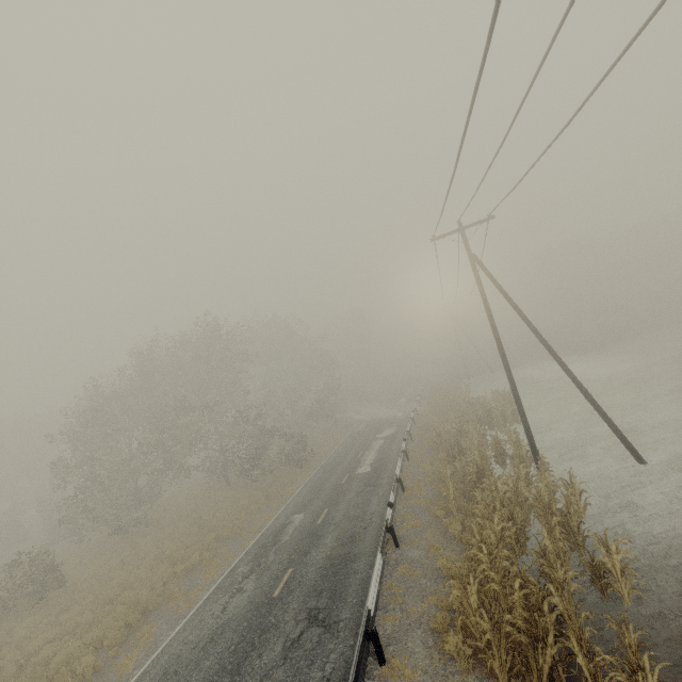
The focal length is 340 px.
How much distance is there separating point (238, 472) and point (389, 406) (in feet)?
84.9

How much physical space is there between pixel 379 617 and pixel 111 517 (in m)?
23.2

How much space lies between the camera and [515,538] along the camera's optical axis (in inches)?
427

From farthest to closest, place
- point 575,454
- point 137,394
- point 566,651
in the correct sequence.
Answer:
1. point 137,394
2. point 575,454
3. point 566,651

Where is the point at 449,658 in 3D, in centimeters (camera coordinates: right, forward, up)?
(255, 803, -747)

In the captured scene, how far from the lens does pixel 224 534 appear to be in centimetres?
1950

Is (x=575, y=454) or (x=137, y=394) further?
(x=137, y=394)

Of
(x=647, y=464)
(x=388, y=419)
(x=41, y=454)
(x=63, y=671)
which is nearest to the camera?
(x=63, y=671)

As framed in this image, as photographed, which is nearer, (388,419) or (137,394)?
(137,394)

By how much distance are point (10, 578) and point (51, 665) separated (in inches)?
391

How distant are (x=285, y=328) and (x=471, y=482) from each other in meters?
31.1

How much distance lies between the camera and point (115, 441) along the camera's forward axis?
23.1 meters

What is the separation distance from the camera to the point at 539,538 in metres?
11.7

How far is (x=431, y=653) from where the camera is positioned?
27.2 ft

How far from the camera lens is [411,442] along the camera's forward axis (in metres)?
27.3

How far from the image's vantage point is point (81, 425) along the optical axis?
2517 cm

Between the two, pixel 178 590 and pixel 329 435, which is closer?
pixel 178 590
